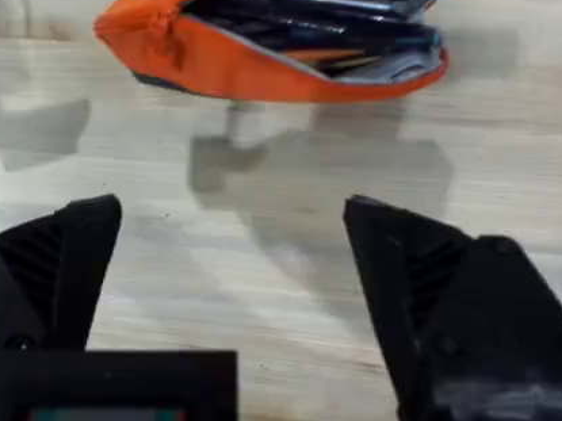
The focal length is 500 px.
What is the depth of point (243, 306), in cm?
41.1
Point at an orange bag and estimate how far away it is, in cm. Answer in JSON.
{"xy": [276, 18], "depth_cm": 33.3}
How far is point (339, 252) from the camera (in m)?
0.391
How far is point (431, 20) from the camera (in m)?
0.352
